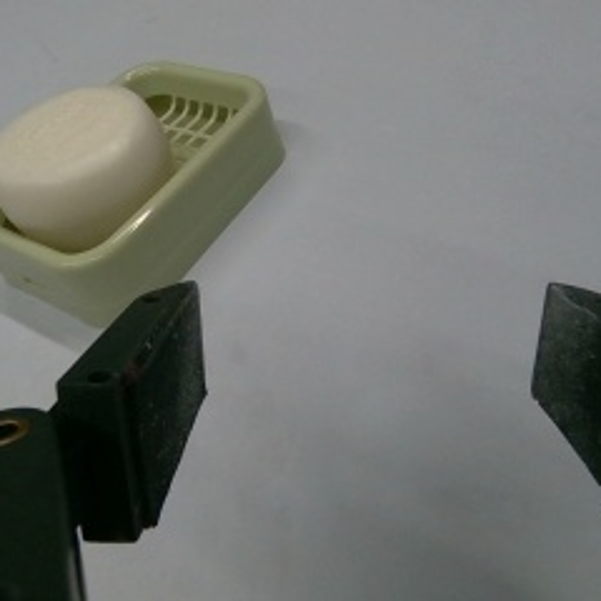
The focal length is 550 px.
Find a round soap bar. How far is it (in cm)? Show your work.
Pixel: (81, 164)
Endpoints: (8, 218), (152, 110)
Span in the image = √((152 - 8)² + (218 - 110)²) = 180 px
Actual span ≈ 6.5 cm
Distance from the camera = focal length · actual span / span in the image = 550 · 6.5 / 180 = 19.9 cm
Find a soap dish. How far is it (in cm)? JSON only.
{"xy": [209, 106], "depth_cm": 25.7}
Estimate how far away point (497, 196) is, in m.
0.219
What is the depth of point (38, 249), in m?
0.190
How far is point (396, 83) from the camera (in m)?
0.277
